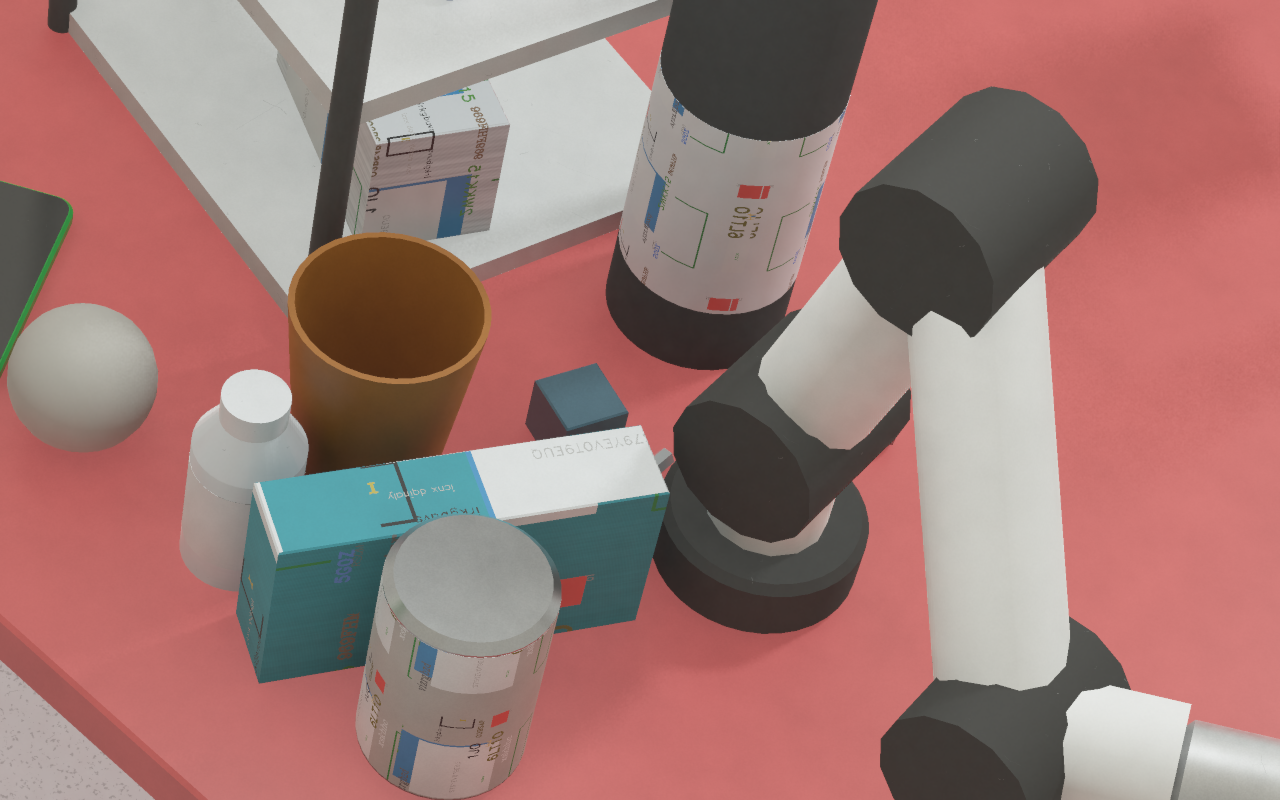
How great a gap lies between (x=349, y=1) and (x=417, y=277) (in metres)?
0.140

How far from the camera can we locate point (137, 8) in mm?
1789

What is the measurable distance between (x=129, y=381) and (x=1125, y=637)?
0.467 m

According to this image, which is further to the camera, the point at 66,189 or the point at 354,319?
the point at 66,189

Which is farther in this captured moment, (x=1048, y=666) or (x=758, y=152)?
(x=758, y=152)

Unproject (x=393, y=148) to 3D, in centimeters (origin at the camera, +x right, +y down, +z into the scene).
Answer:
(-11.4, -11.6, 165.8)

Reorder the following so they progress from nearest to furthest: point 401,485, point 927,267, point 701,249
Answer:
point 927,267, point 401,485, point 701,249

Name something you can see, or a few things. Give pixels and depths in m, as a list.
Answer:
- can (456, 655): 1.443 m
- cup (383, 333): 1.613 m

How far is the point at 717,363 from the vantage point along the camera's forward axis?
1.709m

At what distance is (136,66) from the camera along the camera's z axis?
1762mm

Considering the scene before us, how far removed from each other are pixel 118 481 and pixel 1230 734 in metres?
0.509

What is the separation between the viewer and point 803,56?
61.39 inches

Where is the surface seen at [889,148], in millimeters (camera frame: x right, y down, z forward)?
(128, -129, 1834)

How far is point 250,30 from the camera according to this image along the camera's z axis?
179.2 cm

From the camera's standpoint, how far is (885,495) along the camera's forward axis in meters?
1.678

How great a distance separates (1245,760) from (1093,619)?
0.227m

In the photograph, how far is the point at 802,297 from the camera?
175.4 cm

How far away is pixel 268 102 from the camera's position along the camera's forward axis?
1.761 m
